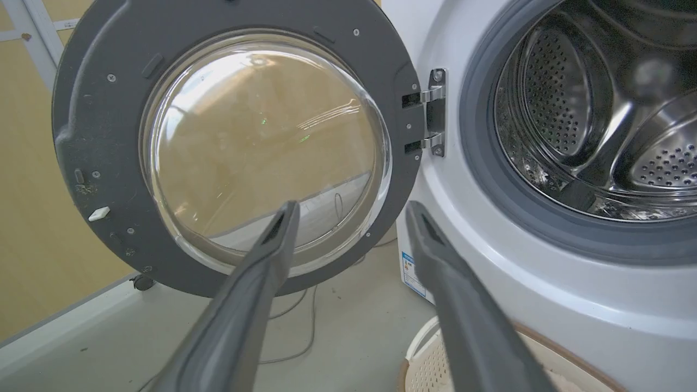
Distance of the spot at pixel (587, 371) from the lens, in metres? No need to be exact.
0.36 m.
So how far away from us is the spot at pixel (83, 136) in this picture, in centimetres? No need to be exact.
27 cm.
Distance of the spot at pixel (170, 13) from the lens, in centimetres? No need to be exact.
25 cm.
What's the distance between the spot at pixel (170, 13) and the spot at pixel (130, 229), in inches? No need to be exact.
10 in.
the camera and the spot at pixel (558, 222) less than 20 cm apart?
No.
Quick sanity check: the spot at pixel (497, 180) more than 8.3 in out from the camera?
Yes.
